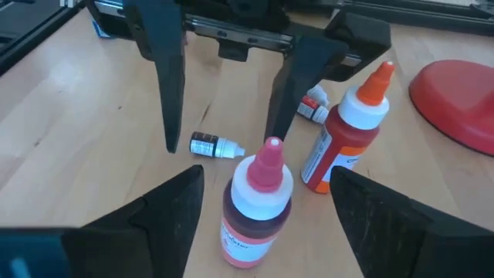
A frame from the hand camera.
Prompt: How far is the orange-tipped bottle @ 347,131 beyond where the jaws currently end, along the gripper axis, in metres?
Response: 0.055 metres

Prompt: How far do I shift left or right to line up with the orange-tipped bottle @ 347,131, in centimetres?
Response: right: 5.4 centimetres

